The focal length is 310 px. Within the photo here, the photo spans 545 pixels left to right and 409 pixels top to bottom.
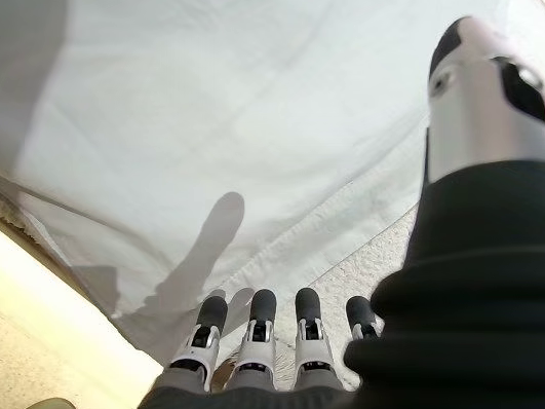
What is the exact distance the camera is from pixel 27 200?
214 millimetres

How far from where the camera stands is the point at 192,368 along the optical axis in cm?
11.1

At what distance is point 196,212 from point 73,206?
7.9 centimetres

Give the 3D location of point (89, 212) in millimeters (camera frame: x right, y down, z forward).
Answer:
(-120, 5, 214)

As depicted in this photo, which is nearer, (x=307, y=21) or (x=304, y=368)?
(x=304, y=368)

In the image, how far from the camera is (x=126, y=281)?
0.739 feet

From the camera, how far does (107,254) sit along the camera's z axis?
0.727 ft

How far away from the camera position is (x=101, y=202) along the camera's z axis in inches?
8.36

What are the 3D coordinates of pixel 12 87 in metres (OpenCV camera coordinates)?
(-0.152, -0.068, 0.196)

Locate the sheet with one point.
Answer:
[217,106]

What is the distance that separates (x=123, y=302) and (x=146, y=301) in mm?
15

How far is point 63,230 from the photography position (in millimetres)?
218

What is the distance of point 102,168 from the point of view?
208mm

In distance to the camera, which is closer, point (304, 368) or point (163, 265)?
point (304, 368)

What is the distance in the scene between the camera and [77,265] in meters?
0.222

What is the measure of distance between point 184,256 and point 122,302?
56mm

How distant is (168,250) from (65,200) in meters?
0.072
